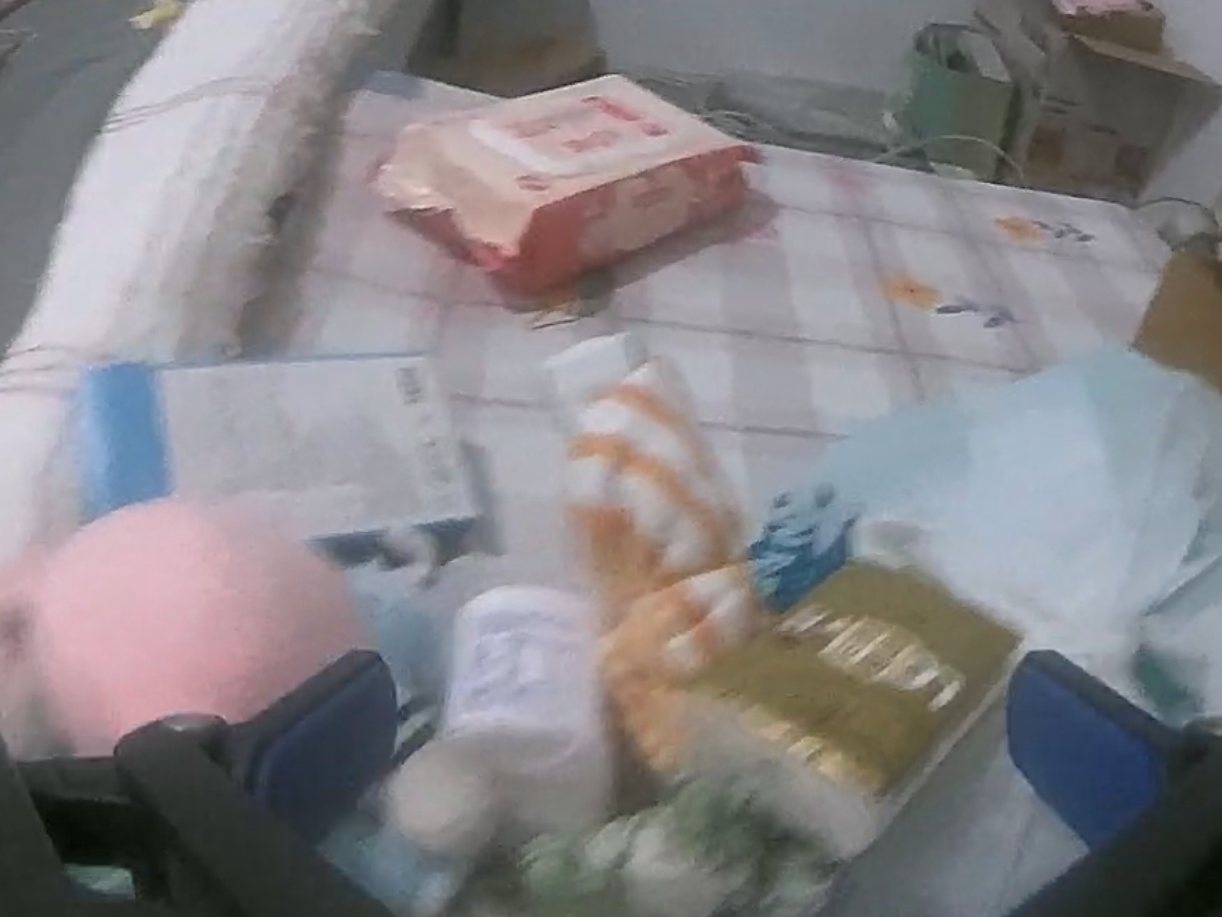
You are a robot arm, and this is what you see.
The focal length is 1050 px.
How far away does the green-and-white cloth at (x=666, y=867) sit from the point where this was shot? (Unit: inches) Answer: 8.7 inches.
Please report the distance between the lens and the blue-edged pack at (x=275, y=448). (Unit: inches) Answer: 12.8 inches.
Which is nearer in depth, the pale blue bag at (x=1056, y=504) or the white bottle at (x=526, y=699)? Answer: The white bottle.
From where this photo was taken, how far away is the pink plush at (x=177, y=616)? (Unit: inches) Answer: 8.1 inches.
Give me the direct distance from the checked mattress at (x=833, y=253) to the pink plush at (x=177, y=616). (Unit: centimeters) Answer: 44.3 centimeters.
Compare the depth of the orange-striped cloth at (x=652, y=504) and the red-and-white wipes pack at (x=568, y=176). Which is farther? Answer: The red-and-white wipes pack.
